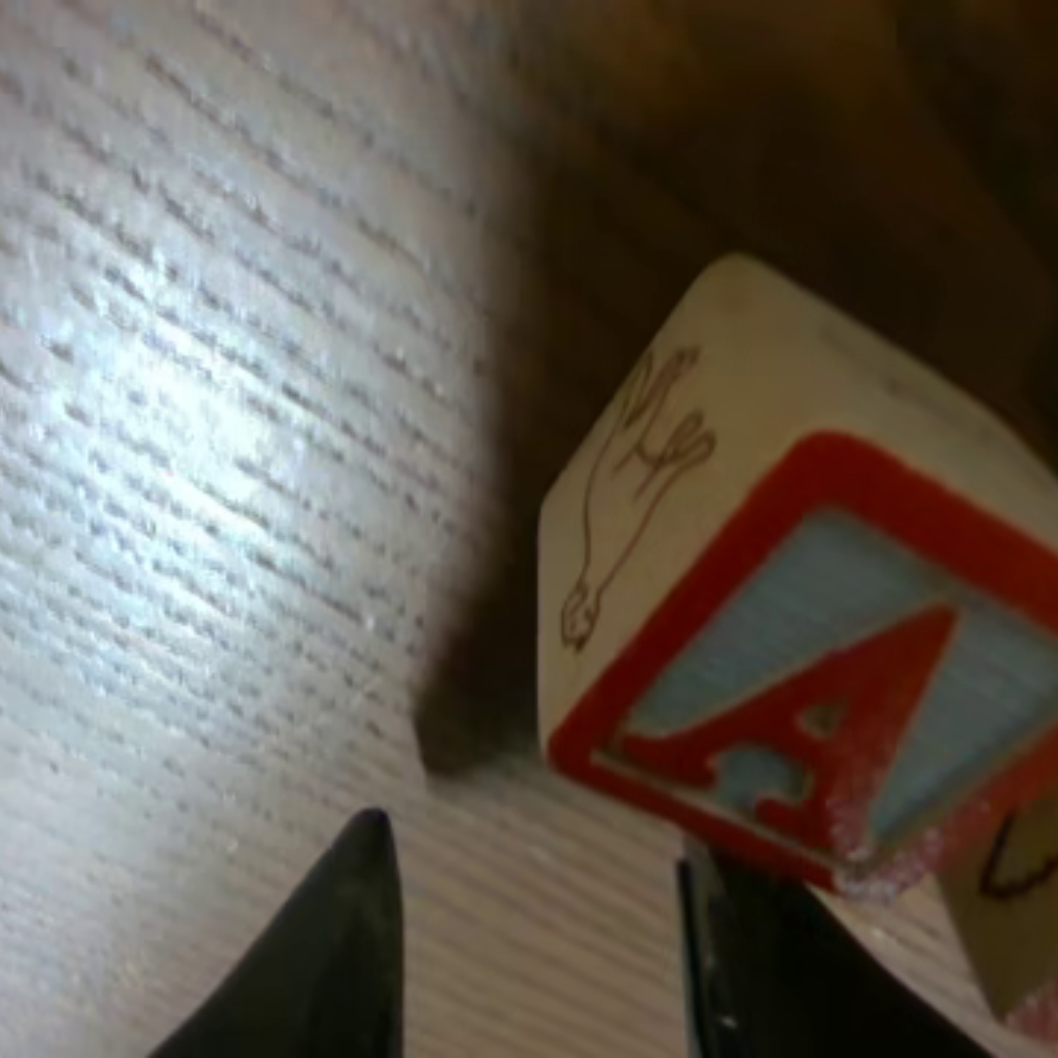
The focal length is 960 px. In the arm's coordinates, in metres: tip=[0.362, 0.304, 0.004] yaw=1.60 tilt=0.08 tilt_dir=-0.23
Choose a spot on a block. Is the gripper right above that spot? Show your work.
Block: at (856, 633)
Where the gripper would land: (512, 796)
Gap right in the picture: about 0.021 m
Gap up in the picture: about 0.044 m
Picture right, in the arm's axes = (cos(yaw), sin(yaw)) = (cos(1.60), sin(1.60)) = (-0.029, 1.000)
Picture up, in the arm's axes = (-sin(yaw), cos(yaw)) = (-1.000, -0.029)
Move = gap right * picture right + gap up * picture up = 0.021 * (-0.029, 1.000) + 0.044 * (-1.000, -0.029) = (-0.045, 0.020) m
Target = tip + move = (0.362, 0.304) + (-0.045, 0.020) = (0.317, 0.324) m
Distance to move = sqrt((-0.045)^2 + 0.020^2) = 0.049 m
Lined up (within 0.02 m)? 0.049 >= 0.02, so no
